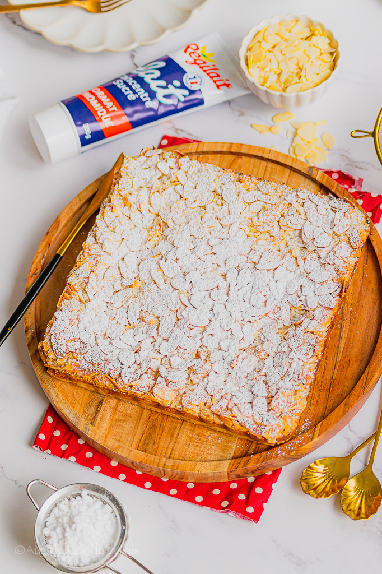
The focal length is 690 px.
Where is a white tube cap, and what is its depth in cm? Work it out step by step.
Pixel: (54, 134)
Endpoints: (42, 110), (66, 159)
Apparent size = √((66 − 42)² + (159 − 110)²) = 55 px
True size ≈ 4.6 cm
Depth = focal length × true size / apparent size = 690 × 4.6 / 55 = 57.7 cm
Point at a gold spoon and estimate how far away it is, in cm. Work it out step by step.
Pixel: (329, 473)
Endpoints: (304, 492), (376, 434)
Apparent size = √((376 − 304)² + (492 − 434)²) = 92 px
True size ≈ 6.9 cm
Depth = focal length × true size / apparent size = 690 × 6.9 / 92 = 51.8 cm
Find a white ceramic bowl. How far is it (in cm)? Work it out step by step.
Pixel: (282, 95)
Endpoints: (258, 24), (308, 103)
Apparent size = √((308 − 258)² + (103 − 24)²) = 93 px
True size ≈ 7.9 cm
Depth = focal length × true size / apparent size = 690 × 7.9 / 93 = 58.6 cm
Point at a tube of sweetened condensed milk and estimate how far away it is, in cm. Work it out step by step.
Pixel: (139, 99)
Endpoints: (34, 140), (234, 61)
Apparent size = √((234 − 34)² + (140 − 61)²) = 215 px
True size ≈ 18.5 cm
Depth = focal length × true size / apparent size = 690 × 18.5 / 215 = 59.4 cm
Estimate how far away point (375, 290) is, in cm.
54.1
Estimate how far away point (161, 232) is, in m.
0.540
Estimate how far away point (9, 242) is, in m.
0.603
